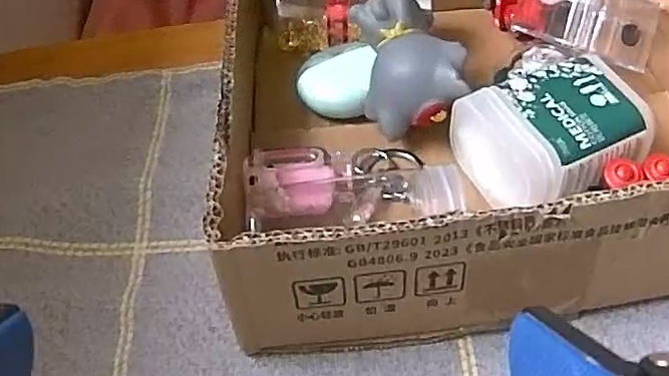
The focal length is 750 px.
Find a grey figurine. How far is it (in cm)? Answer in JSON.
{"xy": [416, 75], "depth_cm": 36.1}
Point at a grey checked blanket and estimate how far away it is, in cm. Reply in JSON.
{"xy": [70, 198], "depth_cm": 40.6}
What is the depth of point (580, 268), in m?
0.29
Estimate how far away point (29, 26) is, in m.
0.75
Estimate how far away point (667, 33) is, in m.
0.38
